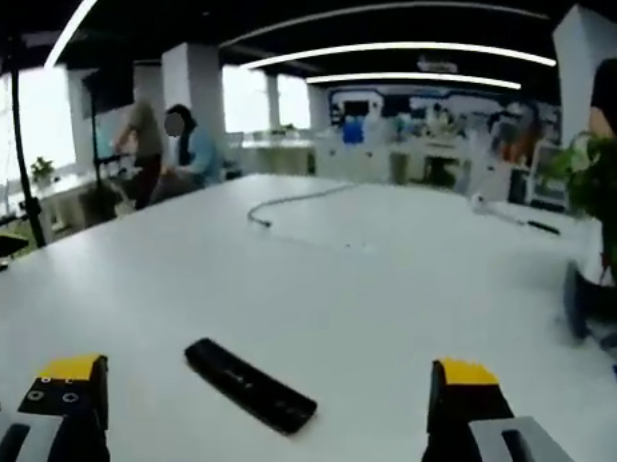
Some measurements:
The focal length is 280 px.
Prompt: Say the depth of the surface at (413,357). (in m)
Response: 0.271m

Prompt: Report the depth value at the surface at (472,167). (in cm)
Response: 213.5cm

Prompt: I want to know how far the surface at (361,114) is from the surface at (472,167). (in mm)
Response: 3264mm

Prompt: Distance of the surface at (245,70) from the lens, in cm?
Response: 434.7cm

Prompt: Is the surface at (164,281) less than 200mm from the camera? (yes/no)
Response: no

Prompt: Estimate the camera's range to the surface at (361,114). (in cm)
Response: 492.9cm

